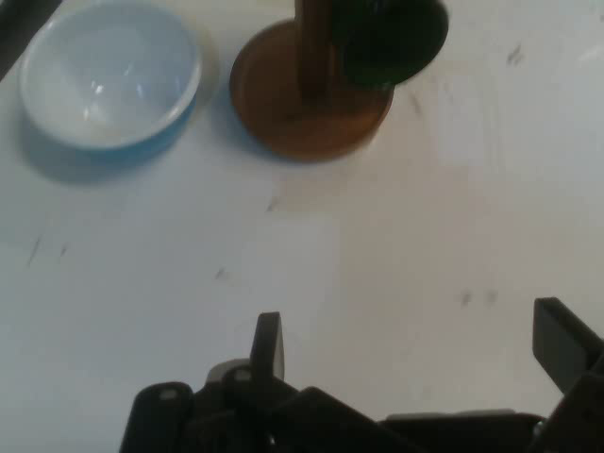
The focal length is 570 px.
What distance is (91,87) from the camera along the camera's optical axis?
20.27 inches

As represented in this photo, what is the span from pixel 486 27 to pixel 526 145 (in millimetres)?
132

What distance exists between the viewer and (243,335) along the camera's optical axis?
17.78 inches

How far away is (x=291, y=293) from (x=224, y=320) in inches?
2.28

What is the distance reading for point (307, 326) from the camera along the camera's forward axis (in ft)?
1.49

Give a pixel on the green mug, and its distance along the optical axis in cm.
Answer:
(387, 39), 39.8 cm

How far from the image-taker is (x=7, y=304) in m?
0.46

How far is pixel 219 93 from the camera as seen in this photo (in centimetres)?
53.0

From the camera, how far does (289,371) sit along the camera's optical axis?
442mm

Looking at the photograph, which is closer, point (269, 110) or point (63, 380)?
point (63, 380)

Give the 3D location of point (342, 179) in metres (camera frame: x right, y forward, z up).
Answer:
(0.035, 0.501, 0.041)

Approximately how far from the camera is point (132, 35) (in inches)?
19.79

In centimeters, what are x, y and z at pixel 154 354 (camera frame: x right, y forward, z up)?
(-11.5, 44.7, -10.0)

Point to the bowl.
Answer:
(109,85)

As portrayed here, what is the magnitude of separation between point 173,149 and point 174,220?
0.07 m

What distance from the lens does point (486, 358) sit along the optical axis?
447 mm

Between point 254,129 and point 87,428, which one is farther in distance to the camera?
point 254,129

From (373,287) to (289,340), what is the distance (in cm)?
8.1
